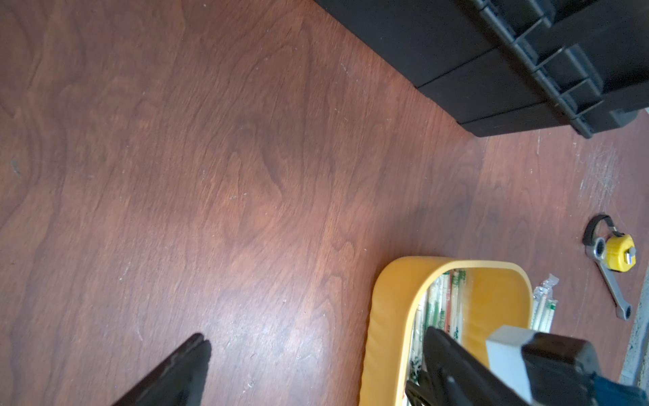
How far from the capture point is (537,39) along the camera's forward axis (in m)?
0.137

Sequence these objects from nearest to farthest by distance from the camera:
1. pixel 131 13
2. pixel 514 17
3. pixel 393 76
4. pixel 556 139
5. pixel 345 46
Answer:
1. pixel 514 17
2. pixel 131 13
3. pixel 345 46
4. pixel 393 76
5. pixel 556 139

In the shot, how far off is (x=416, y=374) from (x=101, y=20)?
15.43 inches

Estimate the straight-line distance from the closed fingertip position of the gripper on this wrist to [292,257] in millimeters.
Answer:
111

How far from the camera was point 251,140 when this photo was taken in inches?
7.23

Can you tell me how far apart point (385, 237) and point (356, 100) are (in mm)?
130

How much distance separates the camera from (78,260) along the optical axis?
15.0 centimetres

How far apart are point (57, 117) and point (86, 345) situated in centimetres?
14.1

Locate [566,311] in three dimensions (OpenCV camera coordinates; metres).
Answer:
(0.411, 0.164, 0.378)

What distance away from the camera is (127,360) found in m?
0.163

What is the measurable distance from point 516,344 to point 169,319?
0.245 metres

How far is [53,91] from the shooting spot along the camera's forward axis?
0.140 metres

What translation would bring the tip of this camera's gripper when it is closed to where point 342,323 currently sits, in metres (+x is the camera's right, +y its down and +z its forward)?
(0.022, 0.059, 0.131)

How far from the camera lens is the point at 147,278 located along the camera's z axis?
0.164m

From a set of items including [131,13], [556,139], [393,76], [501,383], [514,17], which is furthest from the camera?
[556,139]

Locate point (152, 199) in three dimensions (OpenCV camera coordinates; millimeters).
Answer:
(-120, -4, 162)

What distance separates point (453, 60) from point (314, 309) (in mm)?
232

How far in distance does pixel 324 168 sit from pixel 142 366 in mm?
200

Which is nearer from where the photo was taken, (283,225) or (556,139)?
(283,225)

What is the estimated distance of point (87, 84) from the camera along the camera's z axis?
0.145 metres

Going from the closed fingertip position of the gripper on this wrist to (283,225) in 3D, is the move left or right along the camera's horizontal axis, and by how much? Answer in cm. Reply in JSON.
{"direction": "left", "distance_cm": 3.2}

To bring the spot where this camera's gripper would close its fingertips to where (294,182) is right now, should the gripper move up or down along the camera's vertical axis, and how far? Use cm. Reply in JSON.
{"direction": "up", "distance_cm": 7.0}

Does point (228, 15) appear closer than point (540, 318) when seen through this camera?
Yes

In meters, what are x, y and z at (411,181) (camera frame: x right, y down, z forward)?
(0.098, -0.025, 0.245)

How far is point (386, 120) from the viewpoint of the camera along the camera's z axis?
22.8 centimetres

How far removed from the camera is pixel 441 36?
0.550 feet

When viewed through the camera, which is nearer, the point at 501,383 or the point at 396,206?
the point at 501,383
